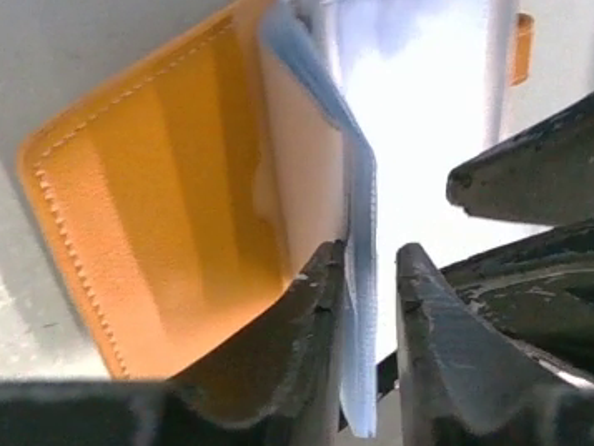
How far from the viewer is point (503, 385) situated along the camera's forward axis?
7.5 centimetres

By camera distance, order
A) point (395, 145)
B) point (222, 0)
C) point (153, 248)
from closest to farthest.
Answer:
point (222, 0) < point (153, 248) < point (395, 145)

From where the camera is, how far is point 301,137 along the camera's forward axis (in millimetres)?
178

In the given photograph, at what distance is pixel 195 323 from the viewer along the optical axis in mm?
207

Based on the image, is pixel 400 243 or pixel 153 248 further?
pixel 400 243

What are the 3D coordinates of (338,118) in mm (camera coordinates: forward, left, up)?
(153, -9, 22)

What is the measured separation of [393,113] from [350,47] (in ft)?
0.094

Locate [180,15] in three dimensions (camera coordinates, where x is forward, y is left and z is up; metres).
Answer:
(0.161, 0.026, 0.047)

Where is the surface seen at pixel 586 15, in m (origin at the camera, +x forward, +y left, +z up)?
(0.267, -0.115, 0.082)

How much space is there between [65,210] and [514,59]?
145mm

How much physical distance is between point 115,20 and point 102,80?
0.044 ft

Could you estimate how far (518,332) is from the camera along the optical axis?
155mm

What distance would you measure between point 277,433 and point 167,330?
0.497ft

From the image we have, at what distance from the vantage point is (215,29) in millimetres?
165

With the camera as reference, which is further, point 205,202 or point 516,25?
point 516,25

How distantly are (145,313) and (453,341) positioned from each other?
0.119 meters

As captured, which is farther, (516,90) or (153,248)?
(516,90)

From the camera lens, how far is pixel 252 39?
171 mm

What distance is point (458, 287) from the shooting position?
15.0 centimetres

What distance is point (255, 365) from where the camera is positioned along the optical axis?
8.6 centimetres

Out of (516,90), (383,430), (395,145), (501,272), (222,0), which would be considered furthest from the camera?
(383,430)

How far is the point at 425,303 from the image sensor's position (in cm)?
10.5

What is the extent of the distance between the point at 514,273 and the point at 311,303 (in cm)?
5.3
